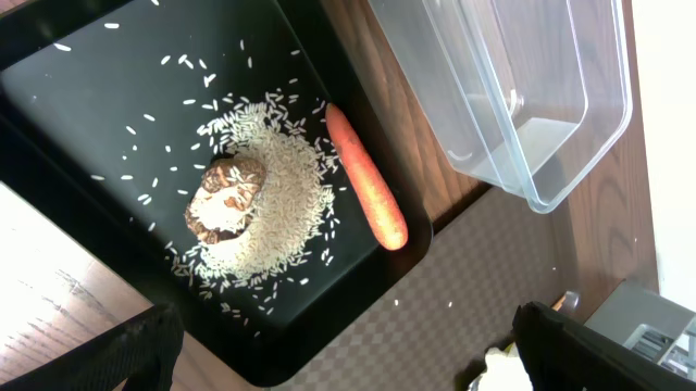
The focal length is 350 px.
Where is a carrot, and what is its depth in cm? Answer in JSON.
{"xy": [377, 202], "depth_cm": 28.8}
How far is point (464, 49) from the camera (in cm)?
21.2
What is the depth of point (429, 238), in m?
0.306
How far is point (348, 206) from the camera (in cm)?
30.5
